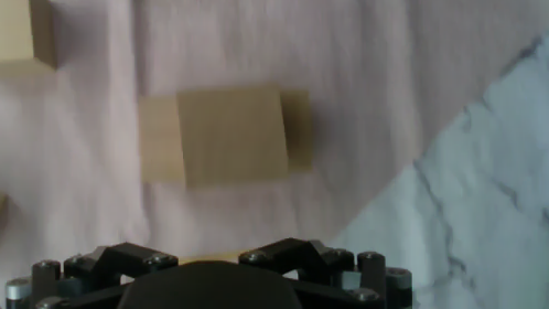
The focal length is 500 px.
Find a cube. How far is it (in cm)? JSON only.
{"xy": [215, 142], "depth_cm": 27.8}
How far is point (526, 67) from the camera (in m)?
0.414
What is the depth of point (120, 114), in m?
0.392
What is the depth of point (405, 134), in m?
0.405
